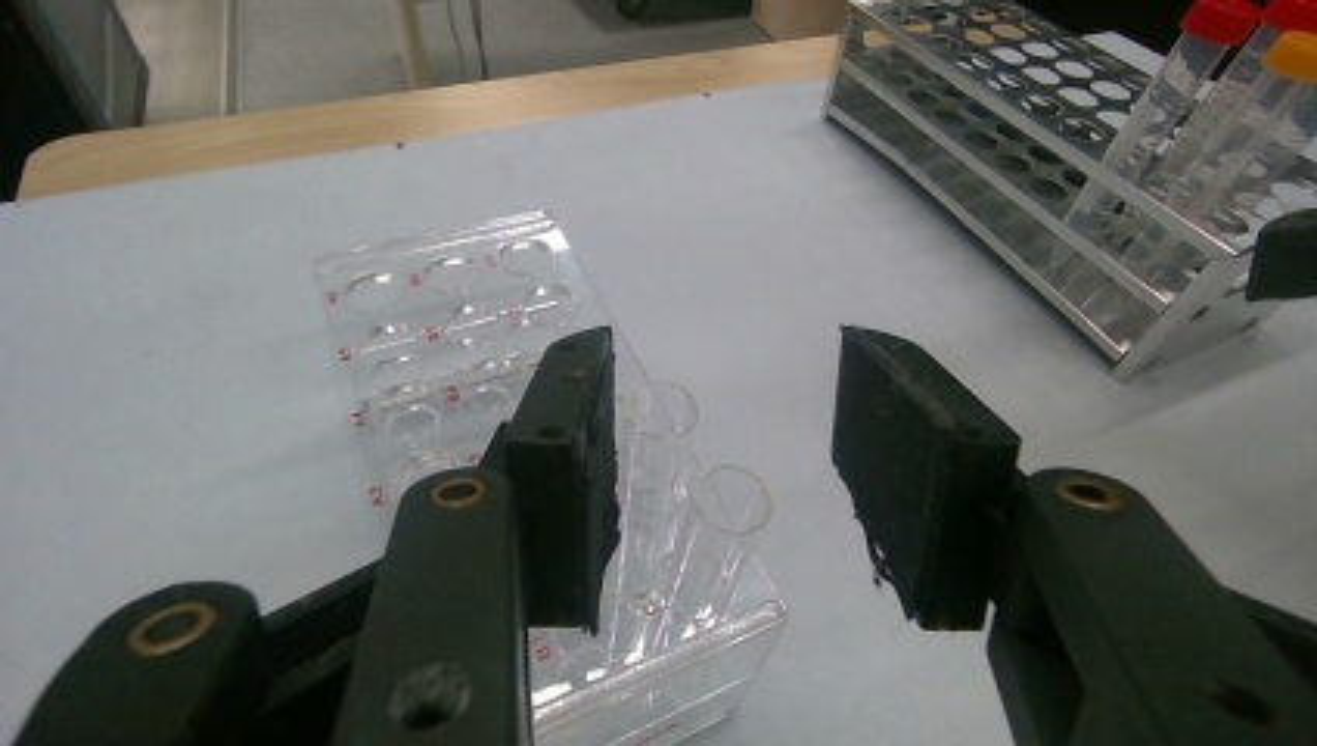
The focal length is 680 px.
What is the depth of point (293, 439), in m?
0.248
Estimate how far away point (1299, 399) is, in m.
0.299
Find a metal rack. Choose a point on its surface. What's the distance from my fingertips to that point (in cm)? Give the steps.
Where the fingertips would meet: pixel (719, 411), depth ≈ 11.2 cm
Metal rack: pixel (989, 101), depth ≈ 32.2 cm
Forward = object depth - fingertip depth = 32.2 - 11.2 = 21.0 cm
Right of the fingertips ≈ 15.0 cm
Down from the fingertips ≈ -13.7 cm
Distance = √(forward² + right² + down²) = √(21.0² + 15.0² + (-13.7)²) = 29.2 cm
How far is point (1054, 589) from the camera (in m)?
0.063
